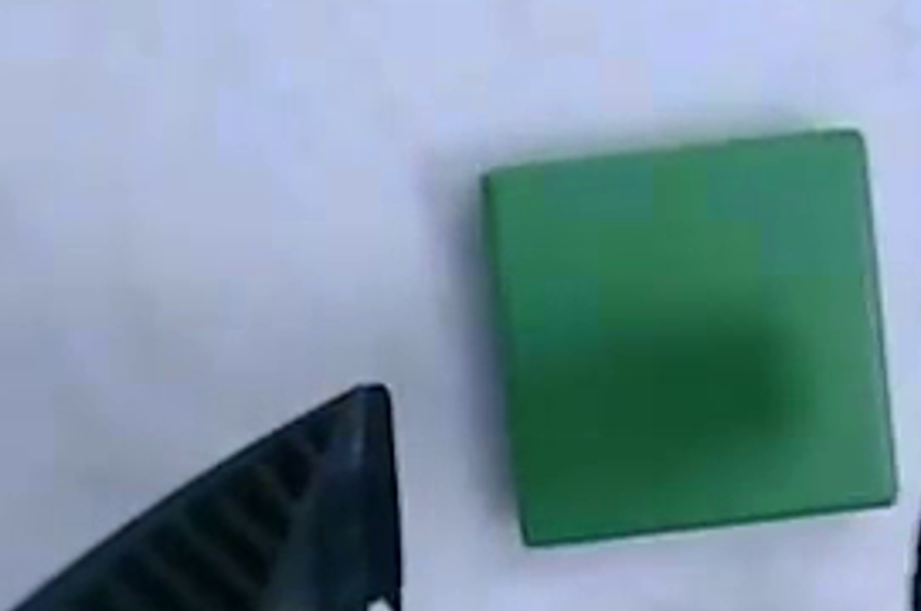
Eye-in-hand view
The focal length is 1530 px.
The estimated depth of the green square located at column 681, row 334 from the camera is 5.5 inches.
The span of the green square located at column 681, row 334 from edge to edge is 1.4 inches.
